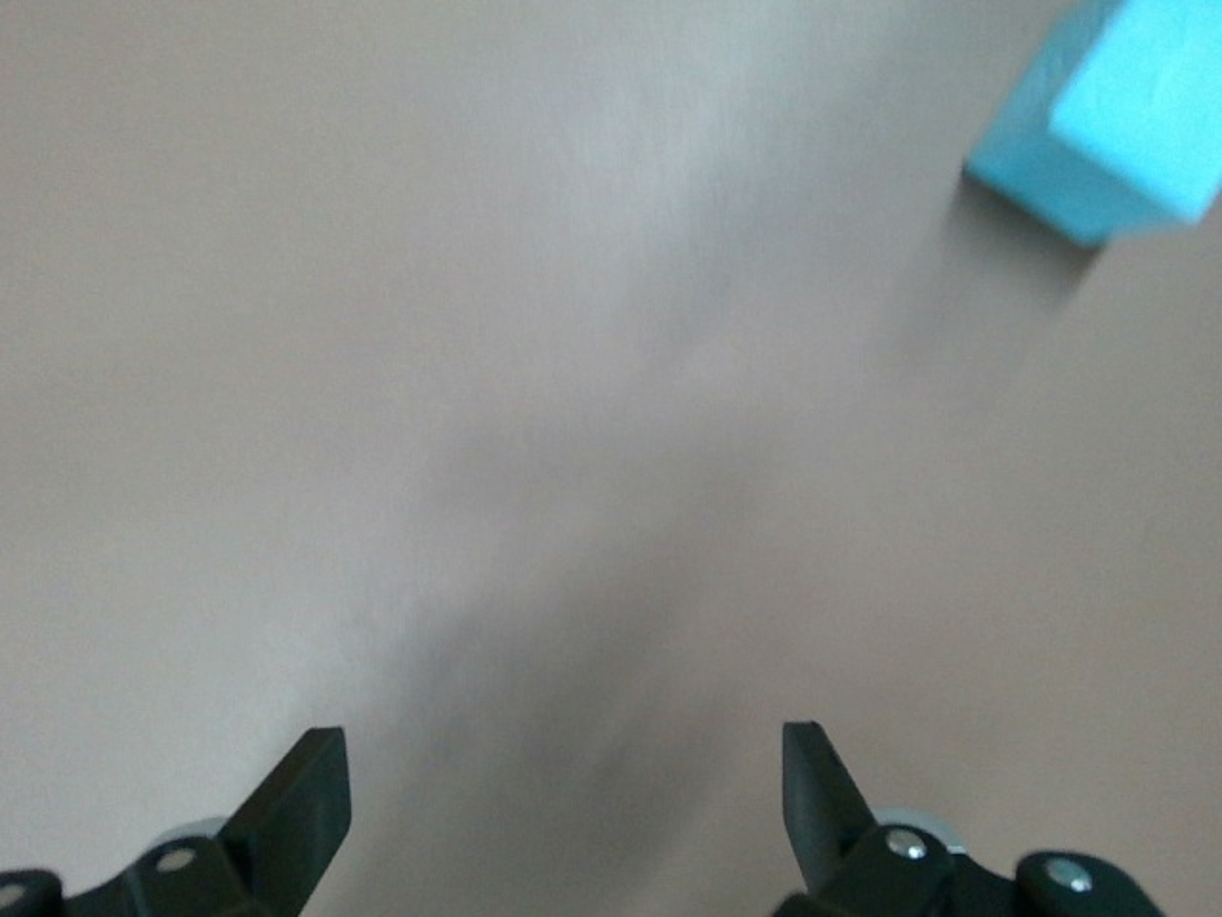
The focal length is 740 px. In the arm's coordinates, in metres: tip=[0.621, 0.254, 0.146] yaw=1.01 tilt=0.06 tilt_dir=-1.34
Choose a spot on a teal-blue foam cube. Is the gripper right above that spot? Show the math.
Teal-blue foam cube: at (1104, 142)
Where the gripper would land: (601, 547)
Gap right in the picture ~ 0.168 m
Gap up in the picture ~ 0.148 m
Picture right, in the arm's axes = (cos(yaw), sin(yaw)) = (cos(1.01), sin(1.01)) = (0.532, 0.847)
Picture up, in the arm's axes = (-sin(yaw), cos(yaw)) = (-0.847, 0.532)
Move = gap right * picture right + gap up * picture up = 0.168 * (0.532, 0.847) + 0.148 * (-0.847, 0.532) = (-0.036, 0.221) m
Goal = tip + move = (0.621, 0.254) + (-0.036, 0.221) = (0.585, 0.475) m
Distance to move = sqrt((-0.036)**2 + 0.221**2) = 0.224 m
Lined up (within 0.02 m)? 0.224 >= 0.02, so no
